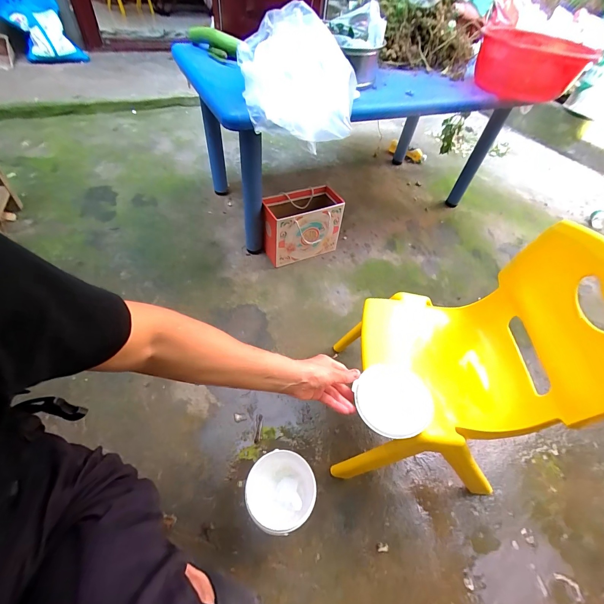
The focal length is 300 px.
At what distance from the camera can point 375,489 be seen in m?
0.658

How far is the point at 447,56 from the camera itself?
975mm

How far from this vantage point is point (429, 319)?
2.133 feet

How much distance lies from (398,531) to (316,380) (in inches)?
16.74

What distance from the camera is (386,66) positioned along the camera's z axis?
0.966 metres

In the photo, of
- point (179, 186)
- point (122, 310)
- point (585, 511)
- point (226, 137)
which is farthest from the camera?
point (226, 137)

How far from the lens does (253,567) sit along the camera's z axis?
56.0 centimetres

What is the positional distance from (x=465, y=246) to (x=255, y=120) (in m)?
0.952

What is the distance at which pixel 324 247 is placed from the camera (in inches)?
42.13

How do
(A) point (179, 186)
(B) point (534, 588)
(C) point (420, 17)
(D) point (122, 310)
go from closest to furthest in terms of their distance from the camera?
1. (D) point (122, 310)
2. (B) point (534, 588)
3. (C) point (420, 17)
4. (A) point (179, 186)

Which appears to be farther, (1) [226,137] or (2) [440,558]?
(1) [226,137]

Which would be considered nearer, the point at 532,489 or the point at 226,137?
the point at 532,489

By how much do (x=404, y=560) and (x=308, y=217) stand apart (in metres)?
0.869

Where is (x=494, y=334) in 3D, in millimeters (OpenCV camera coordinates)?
(379, 64, 590)

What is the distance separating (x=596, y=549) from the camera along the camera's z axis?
638 mm

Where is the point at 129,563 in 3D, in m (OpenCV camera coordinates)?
(-0.158, 0.239, 0.275)

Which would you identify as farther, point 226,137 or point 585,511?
point 226,137

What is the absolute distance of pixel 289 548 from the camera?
576 mm

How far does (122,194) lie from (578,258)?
140.9 centimetres

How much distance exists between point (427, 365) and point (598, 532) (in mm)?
526

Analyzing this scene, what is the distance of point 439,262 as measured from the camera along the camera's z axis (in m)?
1.158

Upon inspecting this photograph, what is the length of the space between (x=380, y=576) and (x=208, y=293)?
0.797 meters

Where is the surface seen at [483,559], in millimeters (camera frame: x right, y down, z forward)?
(359, 509, 593)
